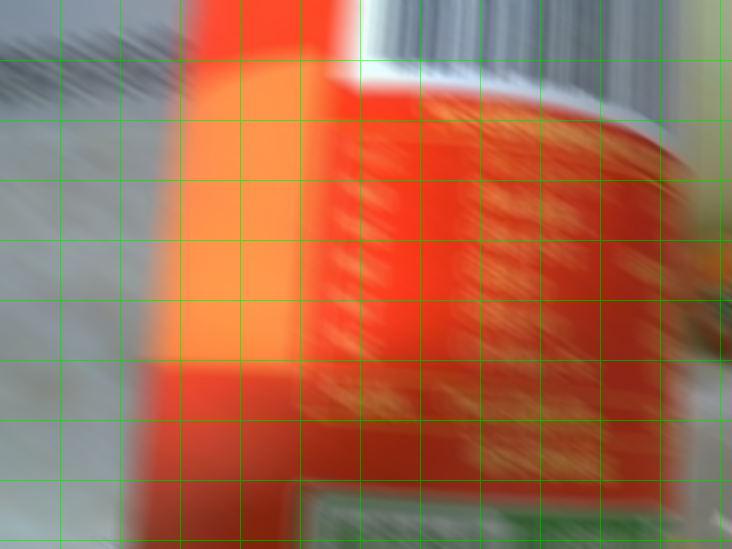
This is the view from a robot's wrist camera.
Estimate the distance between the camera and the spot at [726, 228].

Measured from the camera, the spot at [726, 228] is 17.4 inches away.

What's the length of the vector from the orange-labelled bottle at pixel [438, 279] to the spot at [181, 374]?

The direct distance between the orange-labelled bottle at pixel [438, 279] and the spot at [181, 374] works out to 1.0 inches.

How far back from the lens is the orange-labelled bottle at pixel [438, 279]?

Looking through the camera, the orange-labelled bottle at pixel [438, 279] is about 2.9 inches away.

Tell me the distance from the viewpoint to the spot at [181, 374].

Along the camera's viewing axis, the spot at [181, 374] is 3.2 inches out.

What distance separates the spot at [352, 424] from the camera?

Relative to the camera, the spot at [352, 424] sits at a depth of 2.8 inches.

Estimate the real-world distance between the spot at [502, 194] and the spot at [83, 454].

Measured in 3D, the distance from the spot at [502, 194] to the spot at [83, 454] is 25.3 inches.

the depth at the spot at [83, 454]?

The estimated depth of the spot at [83, 454] from the camera is 26.1 inches.

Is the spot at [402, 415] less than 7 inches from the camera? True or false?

true

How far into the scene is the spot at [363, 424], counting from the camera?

Along the camera's viewing axis, the spot at [363, 424] is 2.8 inches out.

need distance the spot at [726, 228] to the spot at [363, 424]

From the spot at [726, 228] to the spot at [363, 424] it is 16.3 inches.

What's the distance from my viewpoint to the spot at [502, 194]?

The estimated depth of the spot at [502, 194] from the camera is 3.0 inches.

